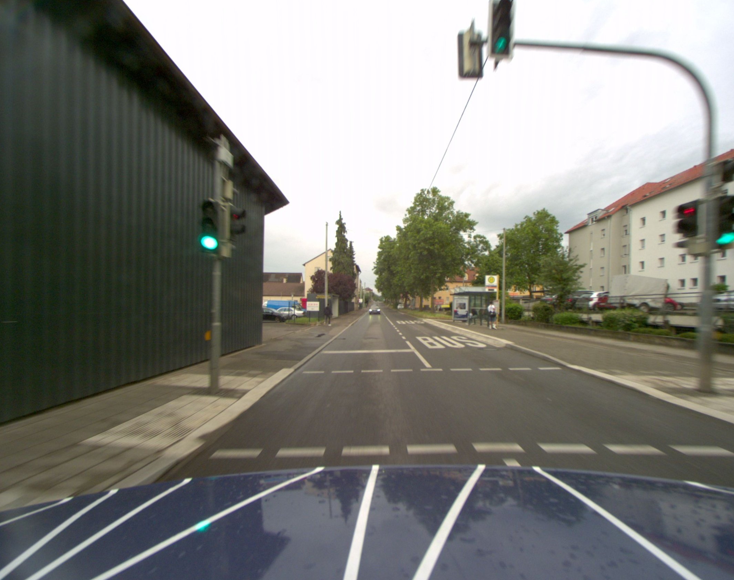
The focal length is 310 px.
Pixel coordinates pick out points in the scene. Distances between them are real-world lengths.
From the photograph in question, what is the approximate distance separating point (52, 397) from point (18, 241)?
2021mm

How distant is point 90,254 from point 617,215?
5380 centimetres

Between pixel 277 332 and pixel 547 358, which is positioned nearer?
pixel 547 358

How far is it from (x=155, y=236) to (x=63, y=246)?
1814 mm

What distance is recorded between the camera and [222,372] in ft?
24.4

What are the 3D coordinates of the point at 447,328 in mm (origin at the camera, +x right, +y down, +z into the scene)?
(5294, 2507, 20079)

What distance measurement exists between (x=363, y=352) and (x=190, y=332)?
574 cm

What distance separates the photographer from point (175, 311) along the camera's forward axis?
677 cm

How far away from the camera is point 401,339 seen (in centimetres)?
1474

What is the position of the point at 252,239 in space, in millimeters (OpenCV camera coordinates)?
(-3829, -1696, 10880)

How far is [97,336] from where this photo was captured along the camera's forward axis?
193 inches

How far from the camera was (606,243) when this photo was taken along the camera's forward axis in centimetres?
4288

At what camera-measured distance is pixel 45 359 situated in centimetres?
415

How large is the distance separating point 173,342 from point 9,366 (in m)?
2.94

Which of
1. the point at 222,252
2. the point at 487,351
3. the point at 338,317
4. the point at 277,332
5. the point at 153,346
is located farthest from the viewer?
the point at 338,317

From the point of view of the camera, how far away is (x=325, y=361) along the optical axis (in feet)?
31.7

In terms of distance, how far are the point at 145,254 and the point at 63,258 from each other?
158 centimetres

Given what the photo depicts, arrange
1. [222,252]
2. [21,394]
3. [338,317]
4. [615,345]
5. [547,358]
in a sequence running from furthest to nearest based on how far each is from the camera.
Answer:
[338,317], [615,345], [547,358], [222,252], [21,394]

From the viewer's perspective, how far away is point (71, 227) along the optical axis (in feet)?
14.9

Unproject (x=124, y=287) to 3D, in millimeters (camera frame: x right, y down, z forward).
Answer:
(-4086, -37, 5445)

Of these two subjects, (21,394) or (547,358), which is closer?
(21,394)

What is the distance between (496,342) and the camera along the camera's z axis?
38.8 ft

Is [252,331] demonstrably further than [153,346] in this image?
Yes
